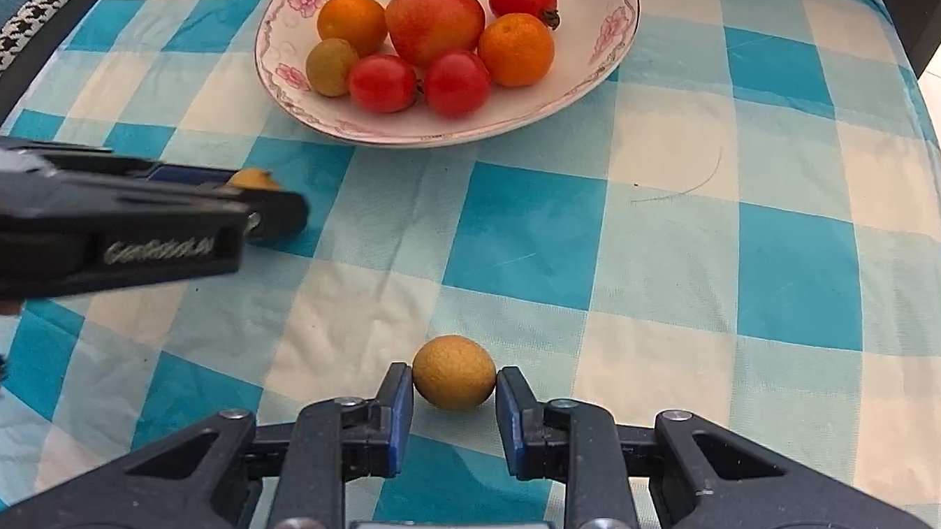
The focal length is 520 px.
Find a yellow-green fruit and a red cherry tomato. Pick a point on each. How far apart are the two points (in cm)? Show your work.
Yellow-green fruit: pixel (452, 369), depth ≈ 13.8 cm
Red cherry tomato: pixel (382, 82), depth ≈ 20.7 cm
Gap in the image plane ≈ 10.8 cm
Depth gap = 20.7 - 13.8 = 6.9 cm
Total distance = √(gap in the image plane² + depth gap²) = √(10.8² + 6.9²) = 12.8 cm
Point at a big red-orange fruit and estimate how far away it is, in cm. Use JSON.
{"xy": [432, 19], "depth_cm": 20.3}
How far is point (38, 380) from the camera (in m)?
0.197
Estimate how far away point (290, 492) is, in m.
0.065
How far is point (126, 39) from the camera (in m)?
0.295
